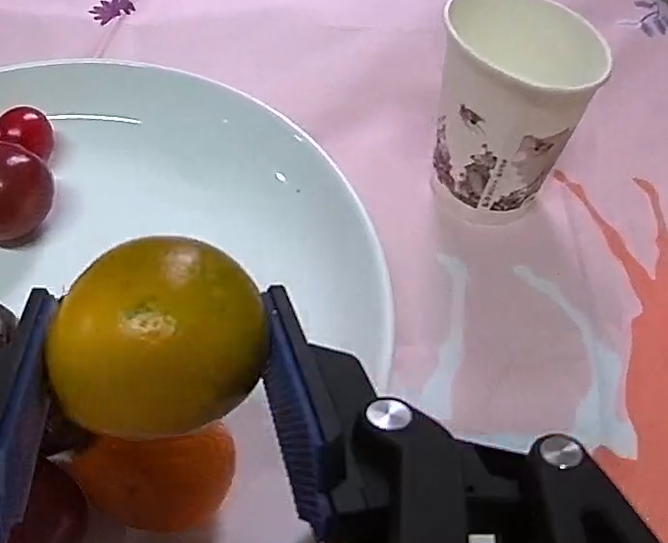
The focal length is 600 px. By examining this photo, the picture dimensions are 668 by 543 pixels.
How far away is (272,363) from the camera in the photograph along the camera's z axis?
0.109 m

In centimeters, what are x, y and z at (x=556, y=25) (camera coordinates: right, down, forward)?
(10.4, -9.9, 23.3)

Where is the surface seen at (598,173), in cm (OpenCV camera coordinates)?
(14.1, -4.3, 28.9)

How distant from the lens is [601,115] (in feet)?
1.039

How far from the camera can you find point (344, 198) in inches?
8.75

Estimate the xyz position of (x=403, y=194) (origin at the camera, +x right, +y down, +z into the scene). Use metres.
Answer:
(0.032, -0.033, 0.266)

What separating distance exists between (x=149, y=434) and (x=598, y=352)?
18.7cm

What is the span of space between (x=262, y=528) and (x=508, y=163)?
16.1cm

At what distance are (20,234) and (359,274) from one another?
132 mm

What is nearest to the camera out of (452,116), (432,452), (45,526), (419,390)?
(432,452)

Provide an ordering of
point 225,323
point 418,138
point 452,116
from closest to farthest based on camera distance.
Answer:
point 225,323 → point 452,116 → point 418,138

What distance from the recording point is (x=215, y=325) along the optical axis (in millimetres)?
101

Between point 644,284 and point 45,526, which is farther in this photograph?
point 644,284

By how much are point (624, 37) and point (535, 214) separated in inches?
7.96

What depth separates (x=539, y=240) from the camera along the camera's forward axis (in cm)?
25.8

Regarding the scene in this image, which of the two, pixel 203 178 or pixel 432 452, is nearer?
pixel 432 452

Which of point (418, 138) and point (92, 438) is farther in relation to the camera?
point (418, 138)

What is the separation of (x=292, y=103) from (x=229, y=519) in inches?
7.85

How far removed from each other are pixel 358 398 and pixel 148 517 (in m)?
0.085

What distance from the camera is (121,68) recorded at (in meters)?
0.253

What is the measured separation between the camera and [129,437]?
0.335 feet

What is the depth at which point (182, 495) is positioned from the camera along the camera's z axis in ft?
0.480

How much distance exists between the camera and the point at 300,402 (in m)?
0.093
